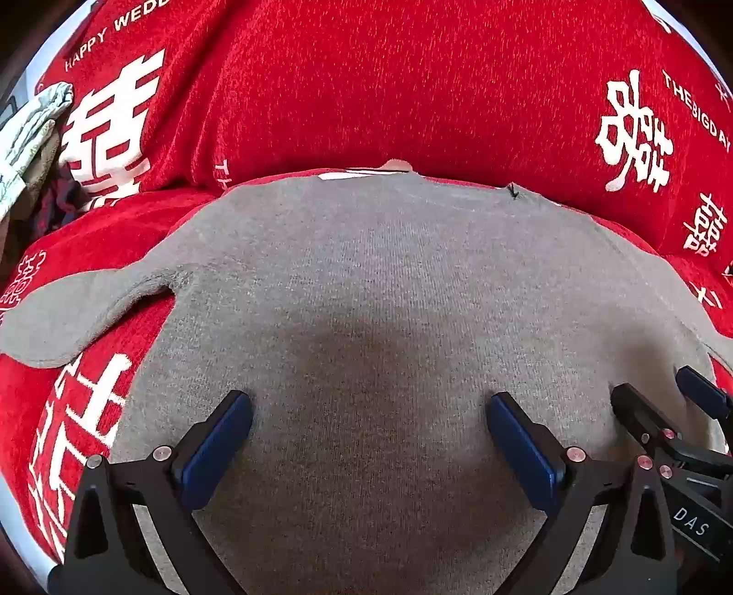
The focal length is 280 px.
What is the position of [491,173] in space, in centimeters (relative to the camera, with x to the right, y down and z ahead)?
(14.9, -16.9, 29.1)

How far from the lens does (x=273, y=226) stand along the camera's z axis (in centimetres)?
19.1

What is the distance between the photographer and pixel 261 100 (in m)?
0.25

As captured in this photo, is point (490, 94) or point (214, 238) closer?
point (214, 238)

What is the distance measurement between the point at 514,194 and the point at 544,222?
61mm

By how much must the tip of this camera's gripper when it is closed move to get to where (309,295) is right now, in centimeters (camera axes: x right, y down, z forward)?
(-3.1, -4.3, 1.5)

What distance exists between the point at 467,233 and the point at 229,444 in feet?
0.65

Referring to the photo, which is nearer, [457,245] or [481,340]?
[481,340]

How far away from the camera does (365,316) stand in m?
0.14

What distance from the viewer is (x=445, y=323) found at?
0.443 feet

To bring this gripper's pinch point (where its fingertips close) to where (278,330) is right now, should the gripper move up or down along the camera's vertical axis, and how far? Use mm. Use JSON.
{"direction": "up", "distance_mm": 26}

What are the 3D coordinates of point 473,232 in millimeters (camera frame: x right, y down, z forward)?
(79, -60, 198)

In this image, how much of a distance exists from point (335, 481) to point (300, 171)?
1.141ft

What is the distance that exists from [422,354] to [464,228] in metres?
0.13

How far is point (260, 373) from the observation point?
11.4cm

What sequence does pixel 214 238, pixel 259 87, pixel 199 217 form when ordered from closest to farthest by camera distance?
pixel 214 238
pixel 199 217
pixel 259 87

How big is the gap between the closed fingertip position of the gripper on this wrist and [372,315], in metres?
0.03

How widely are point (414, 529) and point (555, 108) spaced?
0.38m

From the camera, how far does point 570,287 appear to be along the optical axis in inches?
6.22

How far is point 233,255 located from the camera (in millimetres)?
163

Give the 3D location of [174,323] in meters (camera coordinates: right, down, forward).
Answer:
(-0.102, 0.006, 0.122)

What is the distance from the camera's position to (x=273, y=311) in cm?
13.7

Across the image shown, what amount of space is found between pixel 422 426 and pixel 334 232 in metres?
0.14

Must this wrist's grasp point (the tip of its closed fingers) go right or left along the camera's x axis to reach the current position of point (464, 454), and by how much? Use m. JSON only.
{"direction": "right", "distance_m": 0.036}

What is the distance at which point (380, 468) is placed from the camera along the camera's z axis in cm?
9.0

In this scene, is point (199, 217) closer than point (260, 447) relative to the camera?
No

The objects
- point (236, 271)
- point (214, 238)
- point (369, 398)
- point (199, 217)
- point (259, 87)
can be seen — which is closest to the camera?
point (369, 398)
